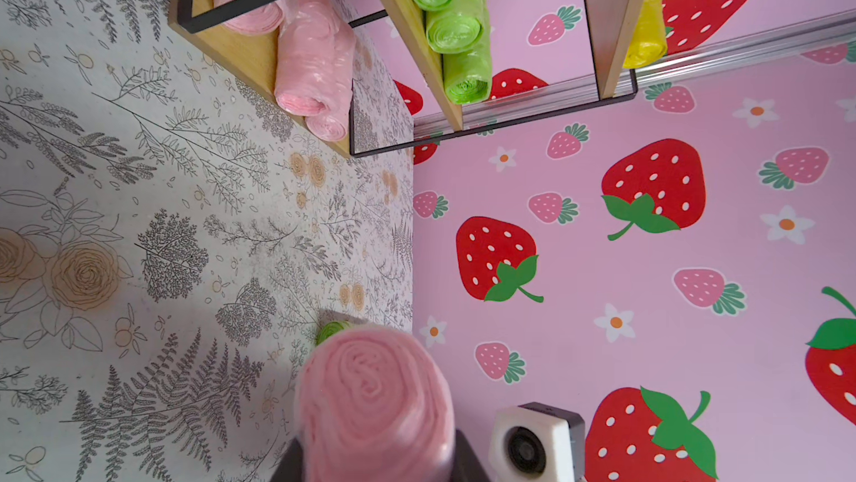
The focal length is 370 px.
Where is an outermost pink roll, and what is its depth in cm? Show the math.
Pixel: (374, 412)
Endpoints: (300, 438), (454, 438)
Span in pixels = 454 - 300 = 154 px
Real span: about 3.3 cm
Distance = focal length * real span / span in pixels = 370 * 3.3 / 154 = 7.9 cm
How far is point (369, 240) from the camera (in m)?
0.582
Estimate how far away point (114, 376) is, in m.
0.230
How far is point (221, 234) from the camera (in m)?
0.317
